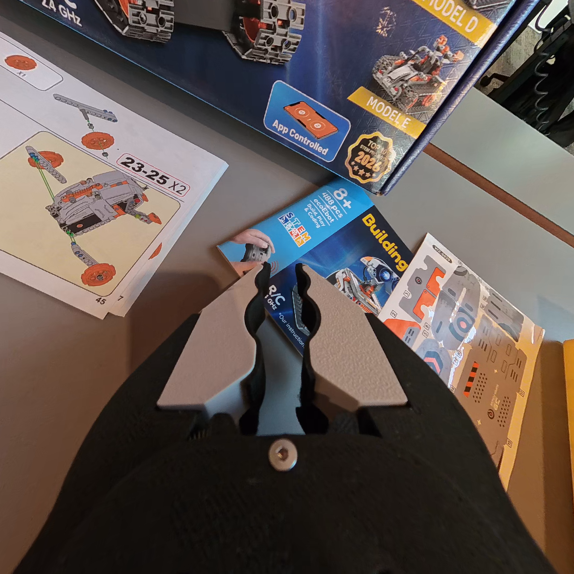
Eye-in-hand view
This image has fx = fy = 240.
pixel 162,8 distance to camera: 13 centimetres
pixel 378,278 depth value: 18 centimetres
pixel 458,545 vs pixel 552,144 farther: Pixel 552,144
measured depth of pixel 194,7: 13 centimetres
